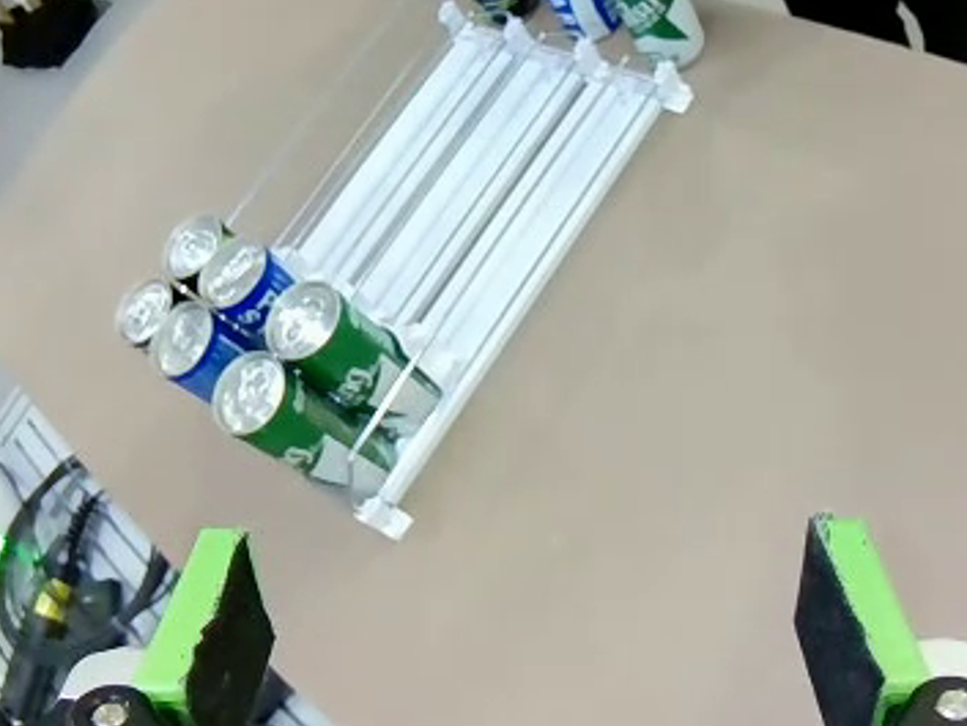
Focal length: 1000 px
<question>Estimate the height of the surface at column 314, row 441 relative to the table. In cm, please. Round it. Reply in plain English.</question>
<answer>It's 10 cm up.</answer>
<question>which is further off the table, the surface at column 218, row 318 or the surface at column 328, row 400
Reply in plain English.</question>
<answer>It's the surface at column 218, row 318.</answer>
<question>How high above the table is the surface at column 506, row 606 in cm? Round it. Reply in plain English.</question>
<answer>It's 0 cm up.</answer>
